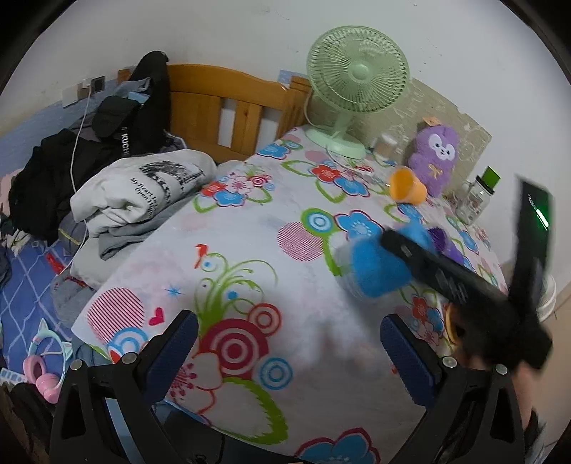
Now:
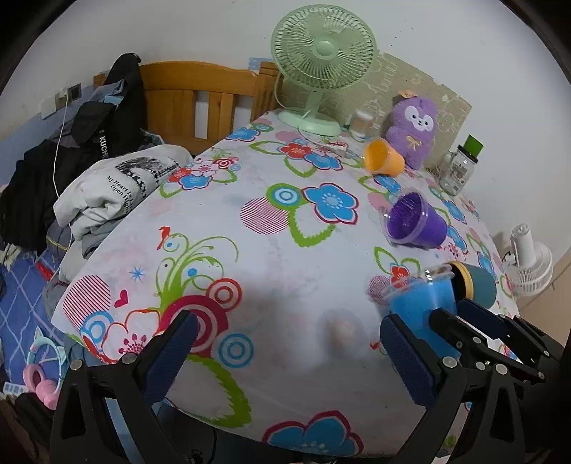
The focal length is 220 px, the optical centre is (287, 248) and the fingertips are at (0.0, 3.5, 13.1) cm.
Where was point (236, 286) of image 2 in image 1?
[276, 312]
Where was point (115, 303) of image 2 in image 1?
[150, 321]
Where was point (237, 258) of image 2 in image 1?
[276, 283]
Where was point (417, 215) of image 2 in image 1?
[439, 248]
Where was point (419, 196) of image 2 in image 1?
[442, 232]
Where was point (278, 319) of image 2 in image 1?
[314, 344]
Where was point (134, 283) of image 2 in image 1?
[170, 301]
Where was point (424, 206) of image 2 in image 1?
[447, 241]
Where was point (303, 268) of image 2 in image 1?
[337, 297]
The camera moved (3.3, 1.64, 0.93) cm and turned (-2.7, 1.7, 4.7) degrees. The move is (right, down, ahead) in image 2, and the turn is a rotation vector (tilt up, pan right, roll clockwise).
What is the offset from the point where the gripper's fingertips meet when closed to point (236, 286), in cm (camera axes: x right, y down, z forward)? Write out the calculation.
Same point in image 1: (276, 312)
Lens distortion: small
Corrected for the turn = (276, 312) rotated by (2.7, -1.7, -4.7) degrees = (274, 302)
Disparity in x = 274 - 236 = 38 px
Pixels from centre = 274 - 287 = -13 px
Depth = (focal length * move right - pixels from centre * move ahead) / disparity = (220 * 3.3 - (-13) * 0.93) / 38 = (726 - (-12.09)) / 38 = 738.09 / 38 = 19.4 cm
Right of the camera ≈ -4.6 cm
Down from the camera ≈ 3.5 cm
From the fingertips = (right, down, depth) - fingertips = (-4.6, 3.5, 19.4) - (0.0, 3.5, 13.1) = (-4.6, 0.0, 6.3) cm
Is that point where the fingertips would close? no
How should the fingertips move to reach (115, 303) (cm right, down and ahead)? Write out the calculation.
Same point in image 1: (150, 321)
Lens distortion: too large to triangulate
Estimated depth ≈ 14.3 cm
Right of the camera ≈ -14.9 cm
Down from the camera ≈ 4.8 cm
From the fingertips = (right, down, depth) - fingertips = (-14.9, 4.8, 14.3) - (0.0, 3.5, 13.1) = (-14.9, 1.3, 1.2) cm
Is that point where the fingertips would close? no
